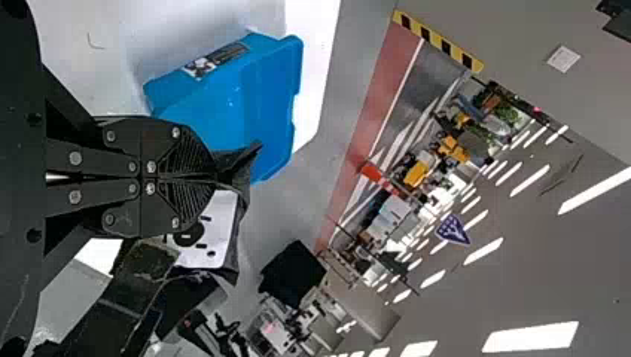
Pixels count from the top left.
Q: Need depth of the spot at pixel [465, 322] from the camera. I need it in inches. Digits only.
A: 167.2
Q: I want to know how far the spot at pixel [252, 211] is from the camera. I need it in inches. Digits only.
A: 121.9
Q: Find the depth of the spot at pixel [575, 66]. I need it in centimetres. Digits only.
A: 187.0
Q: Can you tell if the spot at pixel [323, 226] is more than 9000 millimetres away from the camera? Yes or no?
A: No
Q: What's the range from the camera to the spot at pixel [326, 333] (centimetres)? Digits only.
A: 723.7
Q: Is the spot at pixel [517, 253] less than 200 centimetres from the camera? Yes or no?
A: No
